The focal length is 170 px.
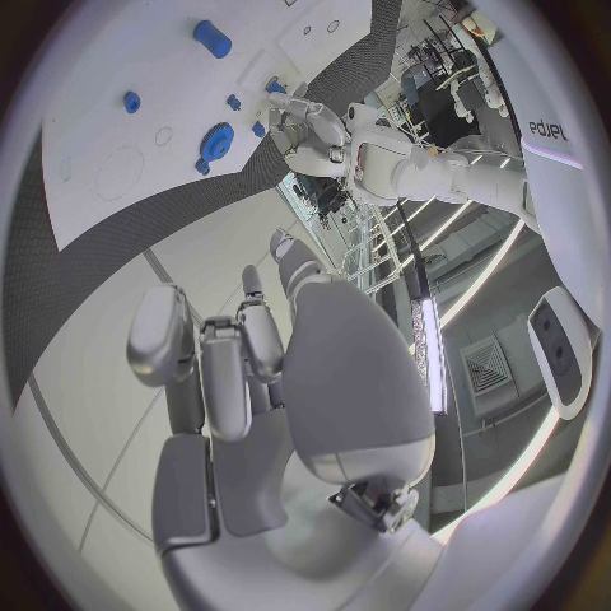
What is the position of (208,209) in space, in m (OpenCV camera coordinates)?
(-0.258, -0.217, 0.415)

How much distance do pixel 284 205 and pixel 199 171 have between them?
1282 millimetres

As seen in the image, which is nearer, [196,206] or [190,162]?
[190,162]

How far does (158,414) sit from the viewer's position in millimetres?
780

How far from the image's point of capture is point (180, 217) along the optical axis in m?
0.32

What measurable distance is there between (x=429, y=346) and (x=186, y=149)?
2.630 feet

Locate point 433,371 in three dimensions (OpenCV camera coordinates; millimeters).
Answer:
(479, 188, 490)

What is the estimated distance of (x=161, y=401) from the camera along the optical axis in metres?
0.80

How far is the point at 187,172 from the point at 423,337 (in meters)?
0.80

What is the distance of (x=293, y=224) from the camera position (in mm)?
1494

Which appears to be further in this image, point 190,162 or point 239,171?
point 239,171

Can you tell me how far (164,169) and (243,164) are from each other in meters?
0.24

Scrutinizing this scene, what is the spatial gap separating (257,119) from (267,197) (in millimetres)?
1132

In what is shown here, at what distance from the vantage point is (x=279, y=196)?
4.388 ft

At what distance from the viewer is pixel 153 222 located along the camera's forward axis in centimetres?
24.1

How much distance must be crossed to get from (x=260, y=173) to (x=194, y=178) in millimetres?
299

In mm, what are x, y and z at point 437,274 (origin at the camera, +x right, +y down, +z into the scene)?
(3084, -561, 3110)

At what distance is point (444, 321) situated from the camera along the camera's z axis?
1444mm

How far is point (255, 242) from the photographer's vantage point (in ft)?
4.08

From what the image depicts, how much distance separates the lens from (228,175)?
352 millimetres
